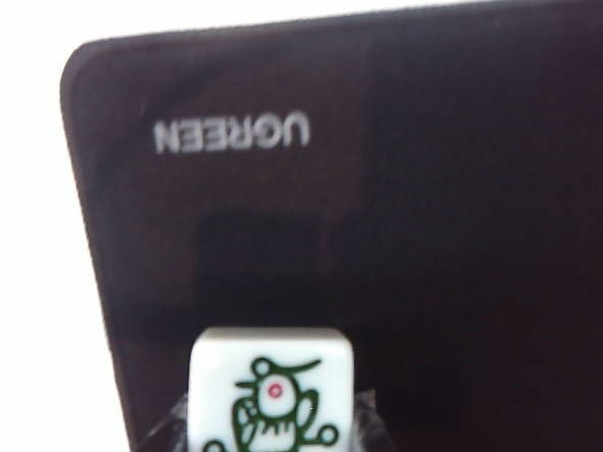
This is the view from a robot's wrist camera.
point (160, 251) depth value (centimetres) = 11.8
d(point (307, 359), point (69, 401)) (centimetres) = 8.9
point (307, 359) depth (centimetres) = 8.9
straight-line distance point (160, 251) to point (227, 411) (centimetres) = 4.7
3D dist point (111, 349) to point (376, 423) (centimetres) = 7.8
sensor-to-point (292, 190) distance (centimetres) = 10.8
